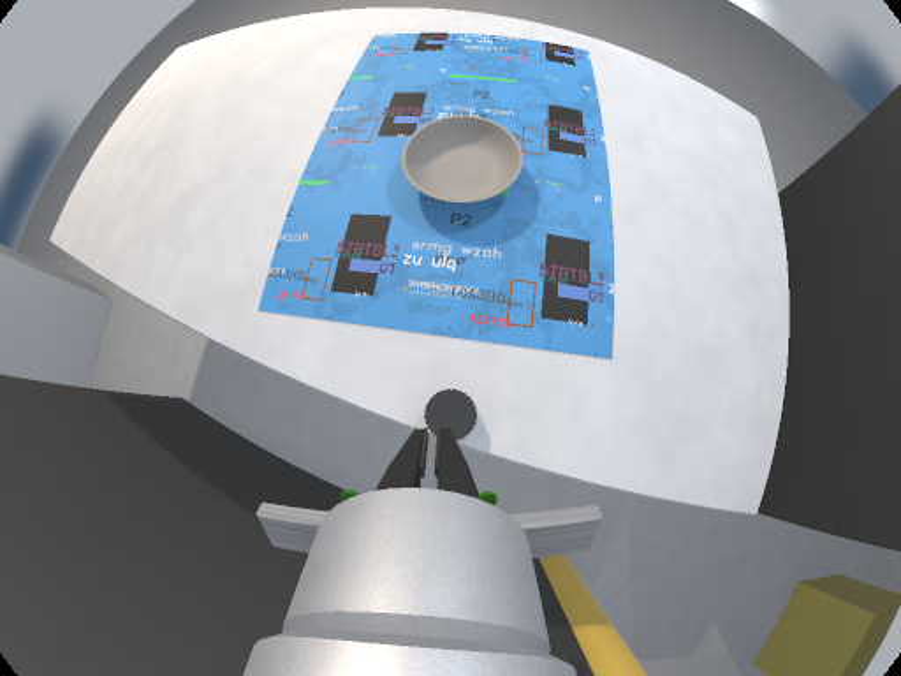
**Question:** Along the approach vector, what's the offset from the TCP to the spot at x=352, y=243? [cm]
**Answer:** roughly 14.9cm

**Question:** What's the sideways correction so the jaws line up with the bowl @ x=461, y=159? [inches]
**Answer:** 0.7in right

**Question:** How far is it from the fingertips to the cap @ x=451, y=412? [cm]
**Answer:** roughly 7.7cm

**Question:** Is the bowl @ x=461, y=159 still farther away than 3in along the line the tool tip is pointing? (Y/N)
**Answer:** Y

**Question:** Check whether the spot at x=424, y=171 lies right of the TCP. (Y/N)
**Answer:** N

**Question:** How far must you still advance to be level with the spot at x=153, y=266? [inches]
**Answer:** roughly 6.4in

